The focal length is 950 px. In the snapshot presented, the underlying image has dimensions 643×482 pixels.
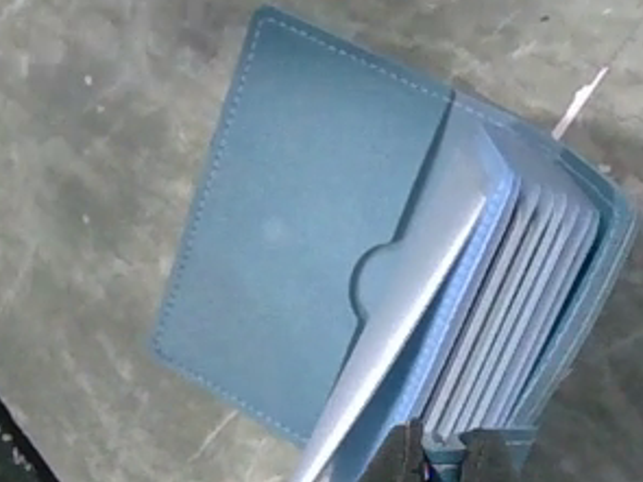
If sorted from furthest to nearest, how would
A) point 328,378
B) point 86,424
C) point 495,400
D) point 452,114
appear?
point 86,424 > point 328,378 > point 452,114 > point 495,400

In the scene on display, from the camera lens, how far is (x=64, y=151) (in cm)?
33.5

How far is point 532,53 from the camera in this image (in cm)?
22.3

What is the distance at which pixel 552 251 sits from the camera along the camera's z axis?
0.153 meters

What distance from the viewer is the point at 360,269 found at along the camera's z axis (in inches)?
9.70

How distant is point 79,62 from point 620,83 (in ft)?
0.621

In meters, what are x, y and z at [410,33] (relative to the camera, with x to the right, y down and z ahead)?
(0.024, -0.052, 0.246)

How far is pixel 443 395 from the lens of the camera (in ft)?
0.527

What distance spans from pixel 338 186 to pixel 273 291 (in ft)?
0.113

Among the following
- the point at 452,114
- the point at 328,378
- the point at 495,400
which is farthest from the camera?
the point at 328,378

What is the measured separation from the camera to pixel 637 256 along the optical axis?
0.205 m

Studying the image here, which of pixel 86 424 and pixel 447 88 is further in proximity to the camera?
pixel 86 424

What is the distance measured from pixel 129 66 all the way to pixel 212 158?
0.060 metres

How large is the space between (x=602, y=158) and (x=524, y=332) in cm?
7.1

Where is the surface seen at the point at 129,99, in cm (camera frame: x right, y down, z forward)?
(-5.8, -4.3, 31.5)

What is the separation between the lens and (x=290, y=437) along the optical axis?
263 mm

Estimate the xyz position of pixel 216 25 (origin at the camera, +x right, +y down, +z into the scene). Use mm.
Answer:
(-29, -62, 290)

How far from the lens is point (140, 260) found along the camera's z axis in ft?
1.020

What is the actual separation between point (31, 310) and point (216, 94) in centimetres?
11.2

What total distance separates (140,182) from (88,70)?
0.044 m

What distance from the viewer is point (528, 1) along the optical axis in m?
0.224

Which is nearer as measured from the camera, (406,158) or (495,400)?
(495,400)
